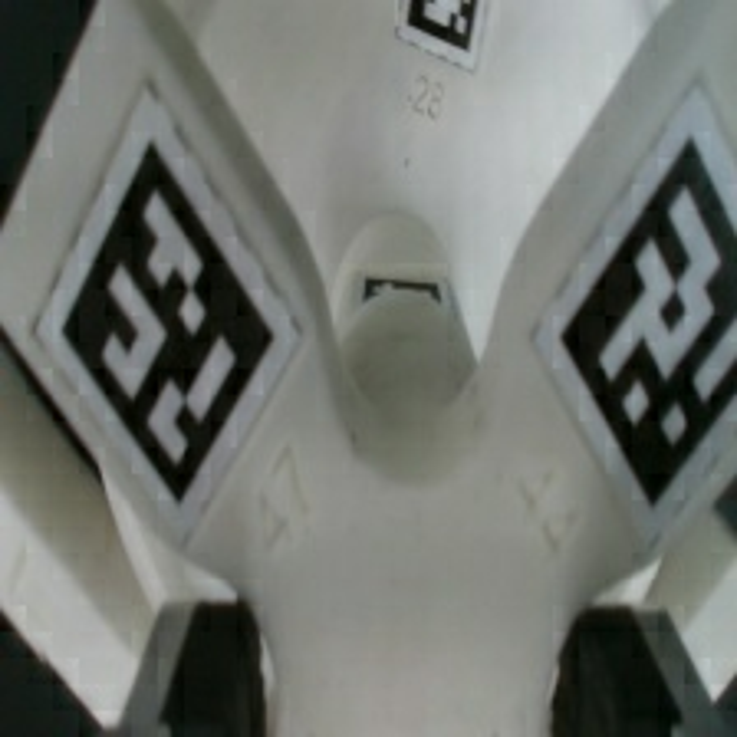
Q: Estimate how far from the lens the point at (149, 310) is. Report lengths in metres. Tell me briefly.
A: I'd estimate 0.065 m.
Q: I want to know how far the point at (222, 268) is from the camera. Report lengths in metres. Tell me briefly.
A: That's 0.064 m.
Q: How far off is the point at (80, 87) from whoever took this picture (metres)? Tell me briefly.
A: The point at (80, 87) sits about 0.062 m away.
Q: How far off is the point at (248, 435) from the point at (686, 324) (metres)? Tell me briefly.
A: Estimated: 0.054 m.
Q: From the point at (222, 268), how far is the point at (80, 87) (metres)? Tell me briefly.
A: Roughly 0.020 m.
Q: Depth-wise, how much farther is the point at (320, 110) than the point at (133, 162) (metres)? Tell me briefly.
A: Just about 0.073 m.
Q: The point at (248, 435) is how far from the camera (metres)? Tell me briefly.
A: Somewhere near 0.056 m.
